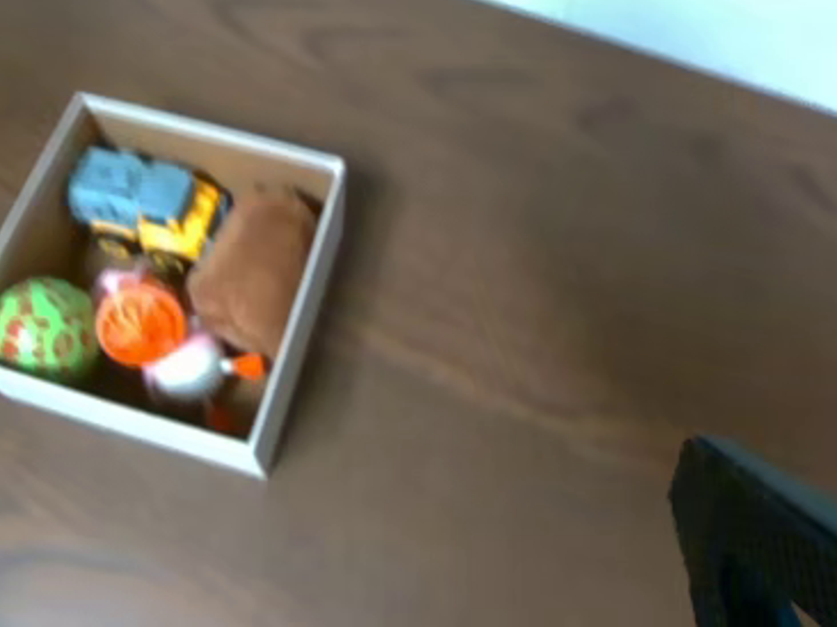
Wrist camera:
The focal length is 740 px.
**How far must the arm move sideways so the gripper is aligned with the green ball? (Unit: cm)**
left 16.0 cm

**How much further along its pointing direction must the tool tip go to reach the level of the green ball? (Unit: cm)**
about 28.8 cm

